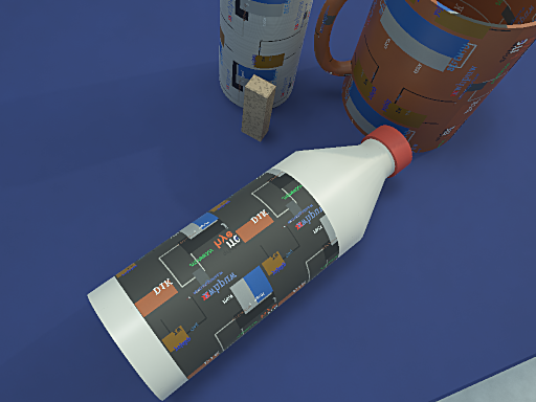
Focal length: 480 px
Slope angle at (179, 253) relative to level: 28°
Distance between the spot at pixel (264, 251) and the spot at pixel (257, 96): 102 mm
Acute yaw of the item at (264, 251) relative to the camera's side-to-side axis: 39°
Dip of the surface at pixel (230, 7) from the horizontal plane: 90°
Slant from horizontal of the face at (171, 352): 39°
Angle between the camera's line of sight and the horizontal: 66°
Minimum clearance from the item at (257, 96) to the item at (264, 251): 33 mm
